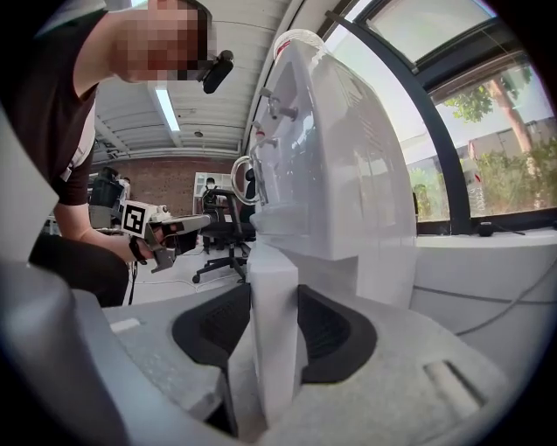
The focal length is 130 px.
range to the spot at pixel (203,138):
3.00 m
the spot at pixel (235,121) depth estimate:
2.59 m
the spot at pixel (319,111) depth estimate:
0.13 m
